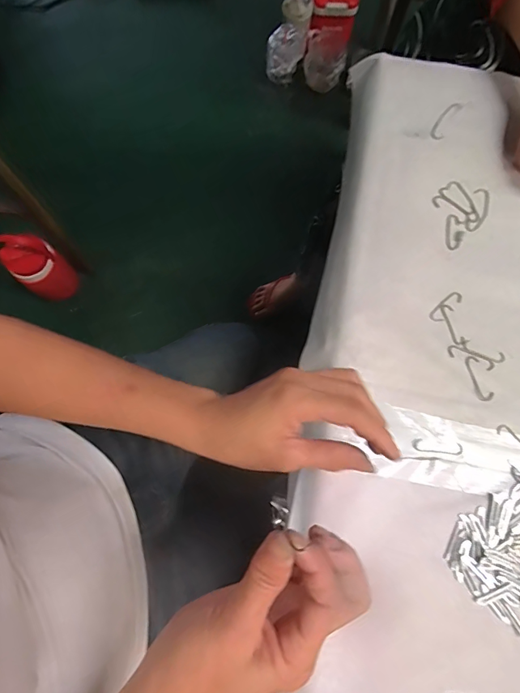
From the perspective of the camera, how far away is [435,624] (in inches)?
13.45

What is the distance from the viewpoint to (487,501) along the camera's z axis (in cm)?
36.1

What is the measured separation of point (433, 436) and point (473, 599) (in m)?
0.136

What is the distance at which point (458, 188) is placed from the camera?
0.433 m

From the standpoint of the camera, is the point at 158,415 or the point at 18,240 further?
the point at 18,240

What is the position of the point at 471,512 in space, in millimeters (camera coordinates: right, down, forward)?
(186, 147, 359)

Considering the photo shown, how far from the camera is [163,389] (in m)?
0.292

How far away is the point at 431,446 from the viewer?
37.2 centimetres

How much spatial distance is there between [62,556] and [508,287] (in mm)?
472

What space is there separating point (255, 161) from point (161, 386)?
4.748 ft

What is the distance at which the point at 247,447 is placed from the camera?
26.9cm

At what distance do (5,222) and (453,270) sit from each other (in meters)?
0.990

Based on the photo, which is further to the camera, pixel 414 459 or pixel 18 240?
pixel 18 240

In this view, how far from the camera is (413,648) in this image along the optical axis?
0.337 m

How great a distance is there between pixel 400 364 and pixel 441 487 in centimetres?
11.6

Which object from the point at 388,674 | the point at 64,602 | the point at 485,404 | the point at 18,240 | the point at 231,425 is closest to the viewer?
the point at 231,425

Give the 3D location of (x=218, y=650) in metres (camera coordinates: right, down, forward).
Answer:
(-0.020, 0.150, 0.201)

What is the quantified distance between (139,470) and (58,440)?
8.0cm

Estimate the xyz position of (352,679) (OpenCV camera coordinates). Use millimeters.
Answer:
(75, 271, 330)

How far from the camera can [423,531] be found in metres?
0.357

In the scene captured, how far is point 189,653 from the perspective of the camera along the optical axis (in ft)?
0.674

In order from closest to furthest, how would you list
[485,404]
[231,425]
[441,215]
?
[231,425], [485,404], [441,215]

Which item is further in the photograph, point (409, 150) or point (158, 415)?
point (409, 150)
